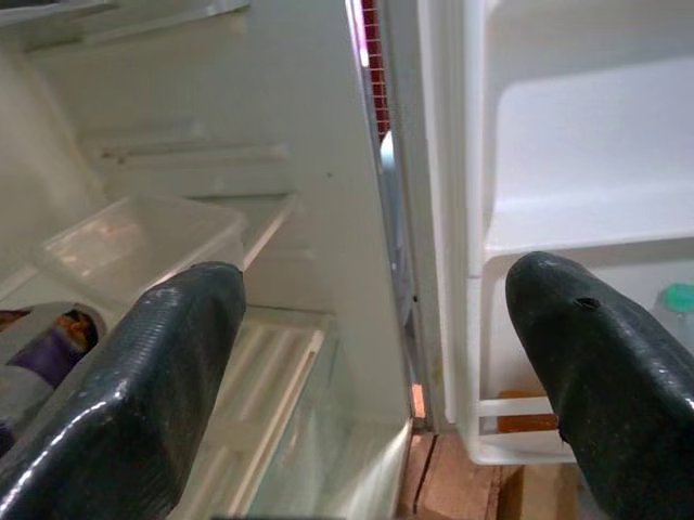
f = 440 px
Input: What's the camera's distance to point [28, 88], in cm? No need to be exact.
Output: 45 centimetres
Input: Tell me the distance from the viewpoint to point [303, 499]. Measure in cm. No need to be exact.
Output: 55 centimetres
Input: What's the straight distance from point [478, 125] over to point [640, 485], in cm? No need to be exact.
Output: 28 centimetres
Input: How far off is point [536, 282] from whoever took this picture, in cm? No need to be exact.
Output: 9 centimetres
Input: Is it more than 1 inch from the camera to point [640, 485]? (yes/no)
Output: yes
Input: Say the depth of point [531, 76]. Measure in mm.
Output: 353 millimetres
